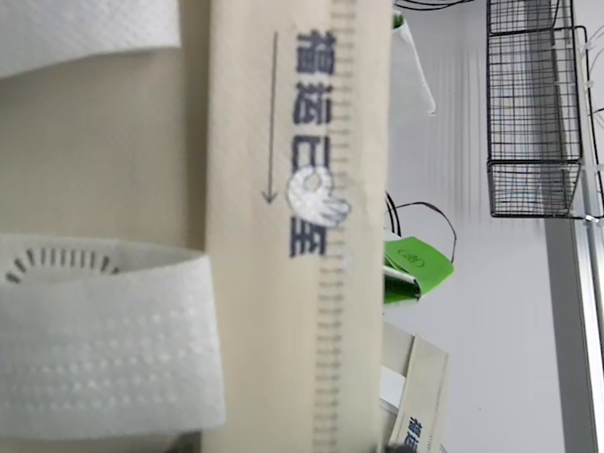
Question: what's the real distance the spot at pixel (0, 36) to the spot at pixel (286, 283)
Answer in a sentence.
Answer: The estimated distance from the spot at pixel (286, 283) to the spot at pixel (0, 36) is 5.8 centimetres.

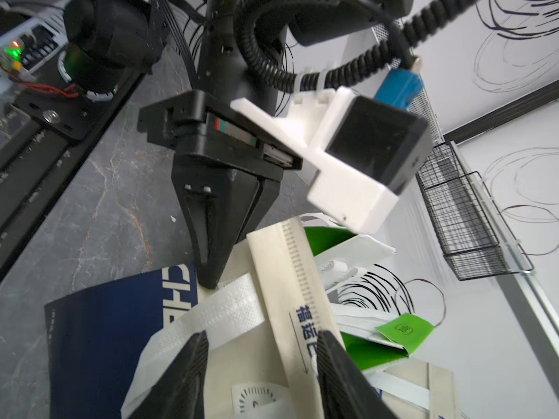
Question: what's the real distance the spot at pixel (94, 20) to the cream flap strip seen at (292, 290)
Answer in a sentence.
Answer: The estimated distance from the cream flap strip seen at (292, 290) to the spot at pixel (94, 20) is 32.3 centimetres.

